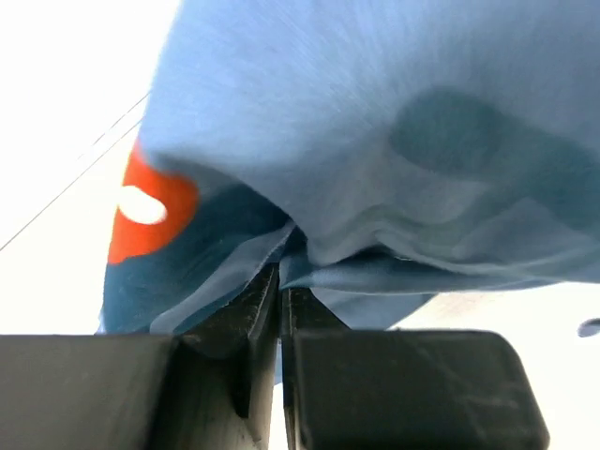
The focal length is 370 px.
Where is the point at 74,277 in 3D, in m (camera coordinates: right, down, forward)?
(-0.259, 0.062, 0.424)

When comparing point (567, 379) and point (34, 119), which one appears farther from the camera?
point (34, 119)

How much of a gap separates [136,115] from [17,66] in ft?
0.400

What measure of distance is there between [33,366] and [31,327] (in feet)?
1.646

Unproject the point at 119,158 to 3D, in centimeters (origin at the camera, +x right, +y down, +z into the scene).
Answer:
(-21.5, -7.8, 44.3)

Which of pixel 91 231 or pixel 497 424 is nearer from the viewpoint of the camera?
pixel 497 424

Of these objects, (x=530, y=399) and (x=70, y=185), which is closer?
(x=530, y=399)

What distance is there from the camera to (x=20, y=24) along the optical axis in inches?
13.20

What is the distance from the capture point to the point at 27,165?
444 mm

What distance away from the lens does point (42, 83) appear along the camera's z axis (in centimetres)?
38.2

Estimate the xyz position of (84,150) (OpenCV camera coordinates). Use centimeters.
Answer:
(-27.0, -9.2, 46.5)

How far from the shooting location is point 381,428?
0.101ft

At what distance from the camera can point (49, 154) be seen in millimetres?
448

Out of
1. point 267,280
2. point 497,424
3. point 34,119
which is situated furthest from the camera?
point 34,119

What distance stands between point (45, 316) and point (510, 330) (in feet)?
1.575

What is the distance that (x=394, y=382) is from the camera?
1.29 inches

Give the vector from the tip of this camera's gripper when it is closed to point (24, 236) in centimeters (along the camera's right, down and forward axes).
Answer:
(-34.1, 0.0, 31.4)

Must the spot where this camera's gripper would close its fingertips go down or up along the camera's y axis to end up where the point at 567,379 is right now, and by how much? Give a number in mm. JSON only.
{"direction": "down", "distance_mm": 95}

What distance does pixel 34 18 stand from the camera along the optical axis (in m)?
0.338

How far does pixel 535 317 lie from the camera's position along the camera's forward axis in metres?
0.283

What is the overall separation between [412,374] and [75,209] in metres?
0.502

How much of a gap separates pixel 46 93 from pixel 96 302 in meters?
0.229

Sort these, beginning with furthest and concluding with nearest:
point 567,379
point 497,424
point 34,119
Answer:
point 34,119
point 567,379
point 497,424

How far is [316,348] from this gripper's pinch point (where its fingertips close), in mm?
107

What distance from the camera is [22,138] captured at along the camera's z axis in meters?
0.415

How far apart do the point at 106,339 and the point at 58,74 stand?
1.471 ft

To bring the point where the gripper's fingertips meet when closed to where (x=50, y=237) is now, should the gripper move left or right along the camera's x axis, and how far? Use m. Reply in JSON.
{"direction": "left", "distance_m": 0.299}
